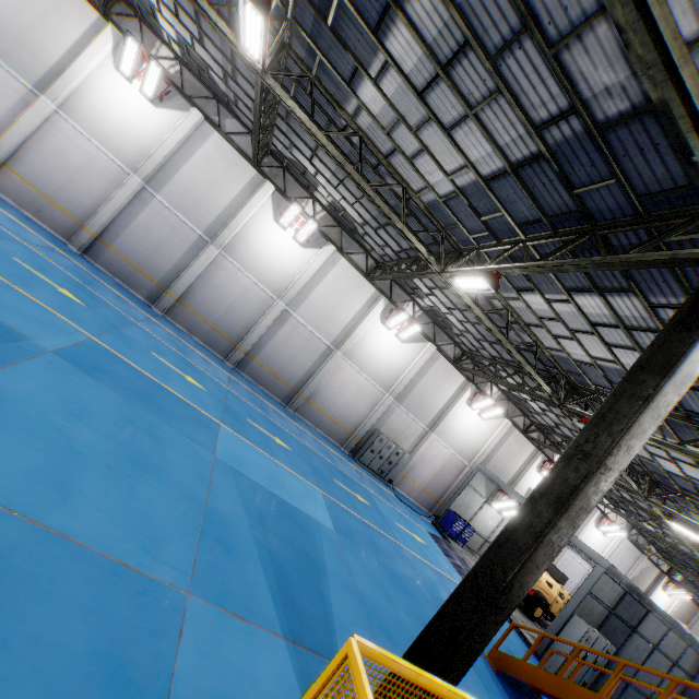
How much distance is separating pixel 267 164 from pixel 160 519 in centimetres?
1590

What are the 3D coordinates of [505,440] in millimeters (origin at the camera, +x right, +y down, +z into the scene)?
(10367, 6075, 23281)

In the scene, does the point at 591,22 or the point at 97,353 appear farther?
the point at 97,353

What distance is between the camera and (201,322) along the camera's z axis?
55.2 ft

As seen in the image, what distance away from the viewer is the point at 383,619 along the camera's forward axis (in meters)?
7.61

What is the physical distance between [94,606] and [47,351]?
5495 millimetres

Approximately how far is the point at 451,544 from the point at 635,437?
1740 cm

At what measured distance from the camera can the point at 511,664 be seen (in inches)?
368

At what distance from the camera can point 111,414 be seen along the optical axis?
6.80 metres

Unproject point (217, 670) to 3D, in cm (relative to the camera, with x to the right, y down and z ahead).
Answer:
(-152, 371, 404)

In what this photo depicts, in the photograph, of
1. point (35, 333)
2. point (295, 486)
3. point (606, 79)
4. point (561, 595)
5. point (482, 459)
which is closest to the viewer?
point (606, 79)

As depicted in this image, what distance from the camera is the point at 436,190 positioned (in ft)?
32.8

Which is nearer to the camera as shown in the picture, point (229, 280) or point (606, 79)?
point (606, 79)

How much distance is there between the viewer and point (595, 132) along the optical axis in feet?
18.5

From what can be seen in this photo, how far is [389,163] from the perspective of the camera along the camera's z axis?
34.3ft

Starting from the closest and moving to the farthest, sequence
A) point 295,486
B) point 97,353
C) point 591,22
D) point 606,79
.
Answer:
1. point 591,22
2. point 606,79
3. point 97,353
4. point 295,486

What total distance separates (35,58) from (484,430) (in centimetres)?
2820

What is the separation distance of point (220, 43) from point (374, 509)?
17.8 m

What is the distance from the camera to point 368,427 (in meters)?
20.0

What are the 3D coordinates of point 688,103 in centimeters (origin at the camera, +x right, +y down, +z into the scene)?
(352, -256, 363)

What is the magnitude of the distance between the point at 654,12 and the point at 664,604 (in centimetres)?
4647

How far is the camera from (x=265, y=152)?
16.3 meters

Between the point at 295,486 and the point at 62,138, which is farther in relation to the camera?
the point at 62,138
